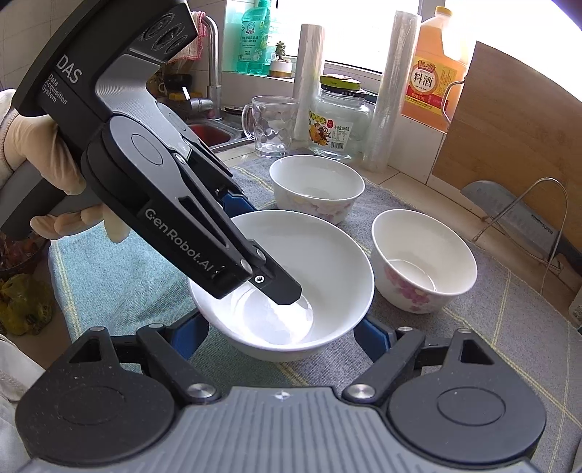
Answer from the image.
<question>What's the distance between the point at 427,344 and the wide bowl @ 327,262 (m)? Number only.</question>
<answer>0.093</answer>
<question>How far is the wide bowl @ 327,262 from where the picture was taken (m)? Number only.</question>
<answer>0.169</answer>
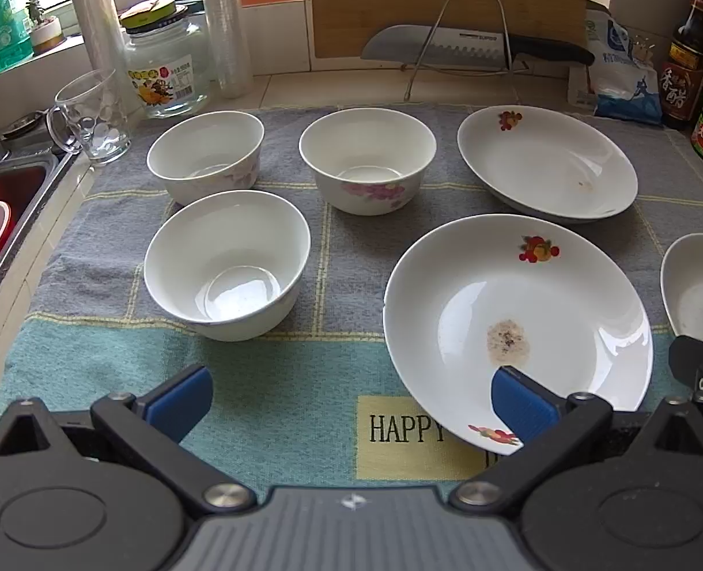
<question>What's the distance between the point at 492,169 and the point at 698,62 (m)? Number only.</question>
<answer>0.374</answer>
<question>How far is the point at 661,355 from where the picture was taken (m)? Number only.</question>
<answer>0.258</answer>
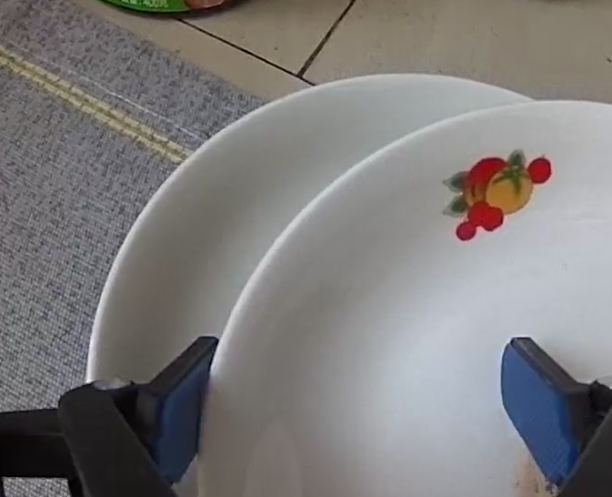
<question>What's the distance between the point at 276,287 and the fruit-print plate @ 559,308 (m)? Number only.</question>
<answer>0.070</answer>
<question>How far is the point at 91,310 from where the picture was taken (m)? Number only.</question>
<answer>0.192</answer>
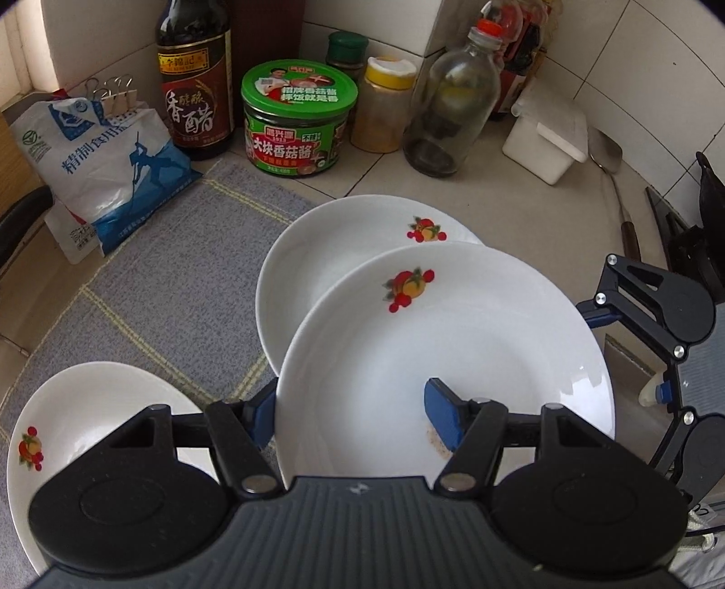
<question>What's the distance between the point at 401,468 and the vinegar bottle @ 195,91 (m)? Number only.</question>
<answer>0.307</answer>
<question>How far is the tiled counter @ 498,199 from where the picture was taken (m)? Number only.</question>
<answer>0.340</answer>
